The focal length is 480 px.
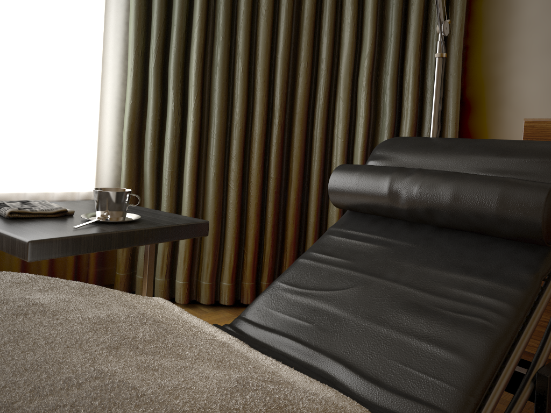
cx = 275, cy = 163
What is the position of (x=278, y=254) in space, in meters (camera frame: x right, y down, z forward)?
(0.01, 0.43, 2.26)

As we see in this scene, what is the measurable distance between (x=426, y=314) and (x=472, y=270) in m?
0.16

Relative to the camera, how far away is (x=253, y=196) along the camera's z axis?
84.2 inches

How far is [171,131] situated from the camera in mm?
2114

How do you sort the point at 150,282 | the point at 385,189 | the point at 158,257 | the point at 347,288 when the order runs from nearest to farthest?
the point at 347,288 → the point at 385,189 → the point at 150,282 → the point at 158,257

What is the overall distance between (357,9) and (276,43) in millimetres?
390

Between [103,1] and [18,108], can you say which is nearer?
[18,108]

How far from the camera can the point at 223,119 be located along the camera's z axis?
6.93 feet

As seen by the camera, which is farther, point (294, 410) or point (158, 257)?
point (158, 257)

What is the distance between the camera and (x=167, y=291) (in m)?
2.13

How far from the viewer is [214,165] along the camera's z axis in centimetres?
210

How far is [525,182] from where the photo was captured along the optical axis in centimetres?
100

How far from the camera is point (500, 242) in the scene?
1057 mm

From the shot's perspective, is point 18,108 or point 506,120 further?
point 506,120

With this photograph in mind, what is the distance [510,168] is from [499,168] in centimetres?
2

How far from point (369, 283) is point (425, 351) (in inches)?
9.2

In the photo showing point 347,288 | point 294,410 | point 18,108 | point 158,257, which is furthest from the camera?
point 158,257

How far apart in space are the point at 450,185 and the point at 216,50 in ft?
4.41

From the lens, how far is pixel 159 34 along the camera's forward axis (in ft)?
6.92

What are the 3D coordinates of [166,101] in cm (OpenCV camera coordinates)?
(-50, -29, 219)

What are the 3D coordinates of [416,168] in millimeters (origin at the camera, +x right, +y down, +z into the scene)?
(355, 12, 1198)

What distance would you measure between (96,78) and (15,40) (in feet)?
1.16

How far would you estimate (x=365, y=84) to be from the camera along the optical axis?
2116mm
